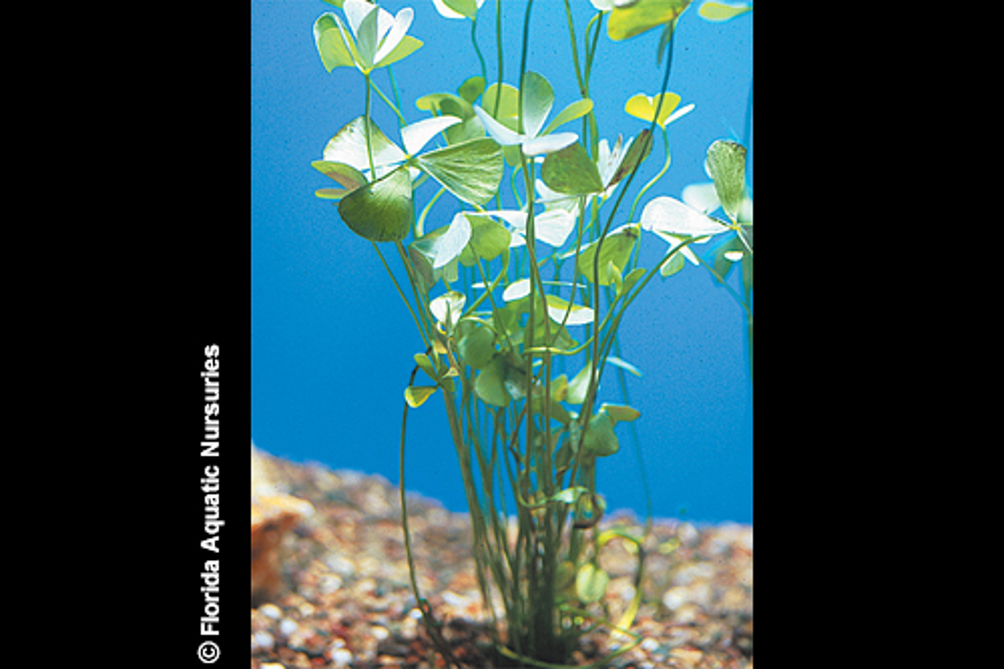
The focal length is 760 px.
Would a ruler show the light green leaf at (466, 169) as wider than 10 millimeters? yep
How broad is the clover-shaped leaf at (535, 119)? 29 millimeters
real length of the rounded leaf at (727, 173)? 22 millimeters
